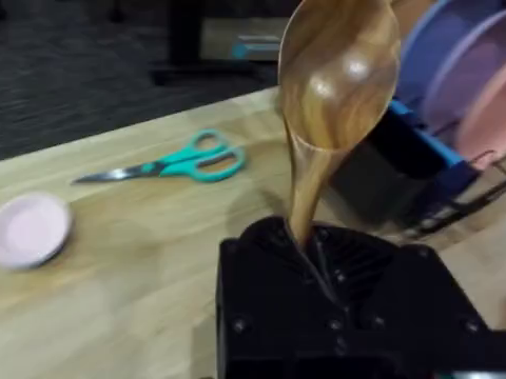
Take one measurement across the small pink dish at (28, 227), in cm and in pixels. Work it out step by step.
True size: about 8.7 cm
Opposite edges: (11, 268), (44, 194)
Apparent size = sqrt((44 - 11)^2 + (268 - 194)^2) = 81 px
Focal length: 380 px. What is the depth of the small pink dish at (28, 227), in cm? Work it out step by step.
Depth = focal length * true size / apparent size = 380 * 8.7 / 81 = 40.8 cm
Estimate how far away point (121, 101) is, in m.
1.662
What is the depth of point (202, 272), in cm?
40.6
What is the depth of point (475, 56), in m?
0.443
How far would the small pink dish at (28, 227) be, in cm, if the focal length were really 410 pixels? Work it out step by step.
Depth = focal length * true size / apparent size = 410 * 8.7 / 81 = 44.0 cm
